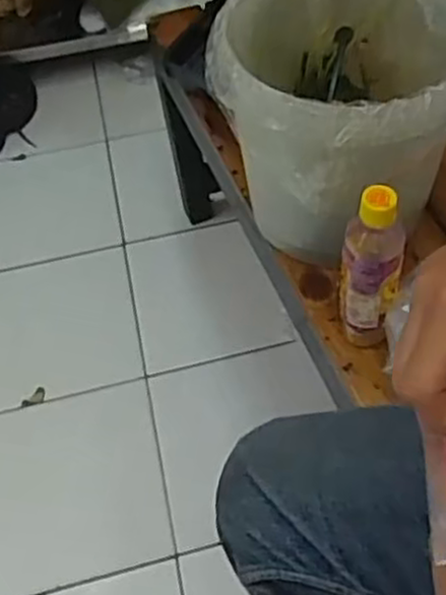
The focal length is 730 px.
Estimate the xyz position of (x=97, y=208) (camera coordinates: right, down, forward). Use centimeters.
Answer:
(-28.3, -20.9, 169.8)

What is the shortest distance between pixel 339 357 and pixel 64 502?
2.137 ft

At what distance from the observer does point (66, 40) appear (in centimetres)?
172.5

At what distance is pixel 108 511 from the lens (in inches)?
48.13

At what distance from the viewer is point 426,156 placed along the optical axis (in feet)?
2.235

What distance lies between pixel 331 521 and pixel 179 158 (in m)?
0.965

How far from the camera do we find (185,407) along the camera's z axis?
1.266 metres

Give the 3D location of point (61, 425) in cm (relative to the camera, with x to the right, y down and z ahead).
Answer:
(-26.8, 21.3, 128.8)

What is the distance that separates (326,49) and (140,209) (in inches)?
38.61

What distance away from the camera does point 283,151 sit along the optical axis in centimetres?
65.1

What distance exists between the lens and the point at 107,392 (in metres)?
1.314

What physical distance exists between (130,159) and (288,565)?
1.261 m

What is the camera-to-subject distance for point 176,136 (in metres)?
1.398

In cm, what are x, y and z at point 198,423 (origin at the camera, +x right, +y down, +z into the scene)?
(-3.6, 20.7, 125.2)

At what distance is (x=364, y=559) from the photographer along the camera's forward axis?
0.573 m

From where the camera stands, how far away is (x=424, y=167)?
2.312ft
